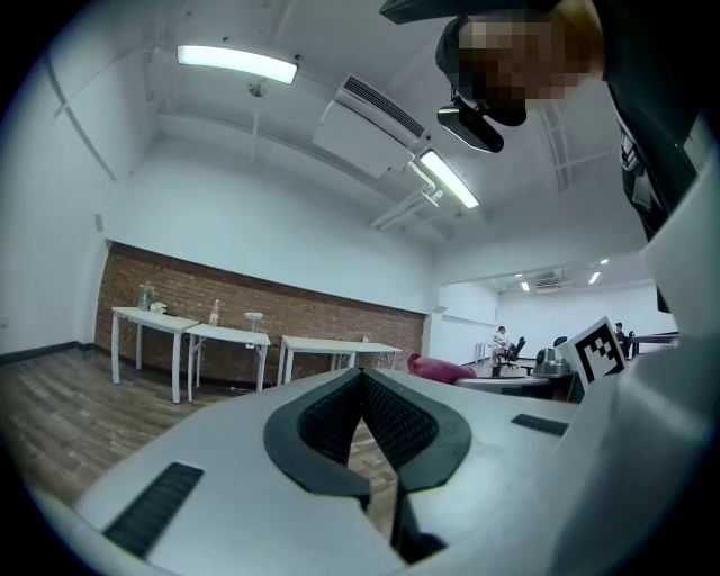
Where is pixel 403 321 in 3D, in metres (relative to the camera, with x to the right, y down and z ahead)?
(0.900, 0.643, 3.322)

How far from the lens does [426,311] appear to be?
3544 millimetres

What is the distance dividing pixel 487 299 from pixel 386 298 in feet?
16.957

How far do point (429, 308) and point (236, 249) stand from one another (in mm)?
3655

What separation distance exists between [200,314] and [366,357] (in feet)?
7.962

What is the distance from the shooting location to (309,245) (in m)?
2.324

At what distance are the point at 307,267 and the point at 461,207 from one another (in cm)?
254.9

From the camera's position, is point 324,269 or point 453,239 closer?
point 324,269

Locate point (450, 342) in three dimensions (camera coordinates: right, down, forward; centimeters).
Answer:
(241.0, 139.9, 403.1)

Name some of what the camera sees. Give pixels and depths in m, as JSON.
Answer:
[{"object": "brick wall", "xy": [336, 315], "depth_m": 2.580}, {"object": "cloth", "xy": [440, 368], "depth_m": 0.158}]

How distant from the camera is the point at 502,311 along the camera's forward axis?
5.859 m

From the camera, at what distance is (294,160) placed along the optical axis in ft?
6.660

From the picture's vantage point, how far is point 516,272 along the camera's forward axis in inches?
88.50

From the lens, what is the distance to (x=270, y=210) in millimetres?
2053

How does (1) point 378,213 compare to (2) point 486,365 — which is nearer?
(1) point 378,213

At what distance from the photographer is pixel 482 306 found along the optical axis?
17.096ft

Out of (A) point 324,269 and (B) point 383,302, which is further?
(B) point 383,302

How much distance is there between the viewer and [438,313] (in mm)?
3659
